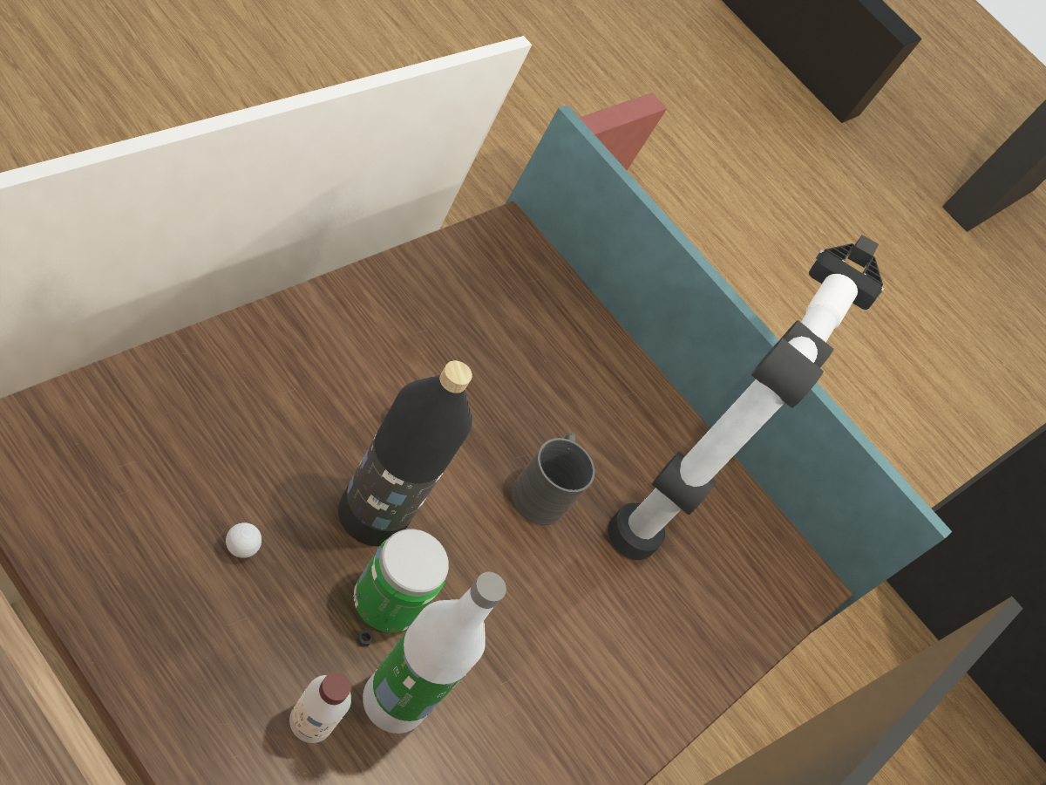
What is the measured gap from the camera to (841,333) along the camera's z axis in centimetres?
351.7

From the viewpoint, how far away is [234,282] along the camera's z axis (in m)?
1.737

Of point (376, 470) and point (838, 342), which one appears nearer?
point (376, 470)

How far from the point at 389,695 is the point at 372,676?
57mm

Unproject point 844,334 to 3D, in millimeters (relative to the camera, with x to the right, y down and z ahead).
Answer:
(956, -173, 3520)

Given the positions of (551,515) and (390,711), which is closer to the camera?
(390,711)

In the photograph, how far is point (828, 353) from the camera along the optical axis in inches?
59.78

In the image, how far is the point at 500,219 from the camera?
184.2 cm

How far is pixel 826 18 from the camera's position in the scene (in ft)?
13.338

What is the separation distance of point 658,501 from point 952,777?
66.47 inches

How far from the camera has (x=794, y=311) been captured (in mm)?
3489

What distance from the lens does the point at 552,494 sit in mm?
1489

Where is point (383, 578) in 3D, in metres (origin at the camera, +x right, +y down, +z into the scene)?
(-0.154, 0.205, 1.304)

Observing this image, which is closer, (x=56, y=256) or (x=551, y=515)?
(x=56, y=256)

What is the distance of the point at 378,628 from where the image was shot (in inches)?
53.66

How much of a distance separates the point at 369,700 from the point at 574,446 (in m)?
0.425

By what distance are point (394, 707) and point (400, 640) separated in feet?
0.283
